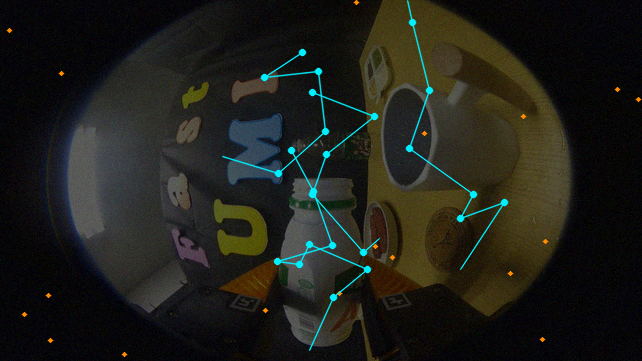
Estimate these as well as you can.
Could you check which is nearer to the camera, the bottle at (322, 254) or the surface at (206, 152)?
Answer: the bottle at (322, 254)
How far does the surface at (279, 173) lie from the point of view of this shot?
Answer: ~73.2 cm
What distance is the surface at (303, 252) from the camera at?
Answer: ~8.8 cm
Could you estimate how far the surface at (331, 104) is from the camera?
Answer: ~71.9 cm
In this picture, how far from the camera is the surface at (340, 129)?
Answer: ~71.3 cm
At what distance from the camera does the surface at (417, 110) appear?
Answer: ~8.9 cm
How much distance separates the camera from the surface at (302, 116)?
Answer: ~73.1 cm
